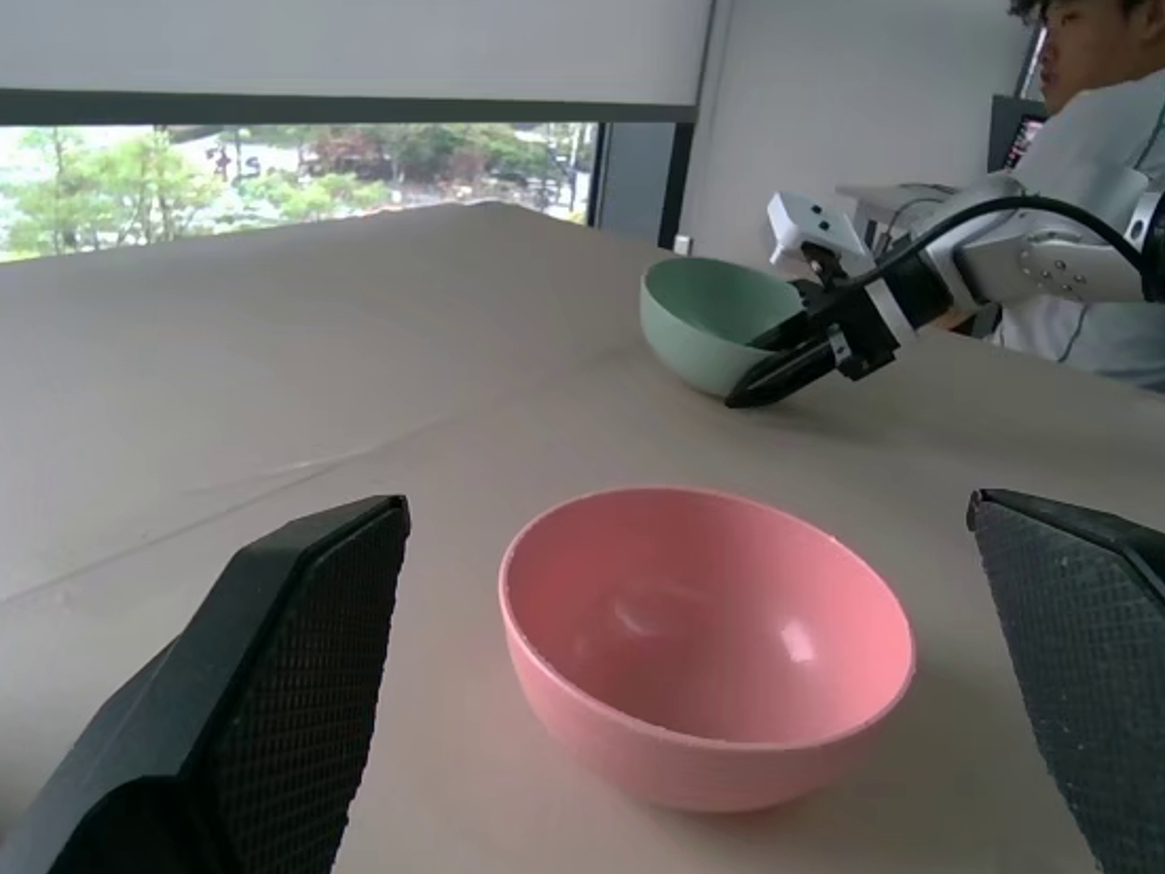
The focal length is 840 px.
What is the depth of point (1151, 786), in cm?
7.0
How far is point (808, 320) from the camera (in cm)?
48.7
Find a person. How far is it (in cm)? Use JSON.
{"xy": [1134, 106], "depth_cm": 92.7}
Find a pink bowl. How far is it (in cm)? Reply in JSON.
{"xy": [705, 642], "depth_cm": 31.5}
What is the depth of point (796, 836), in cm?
24.5
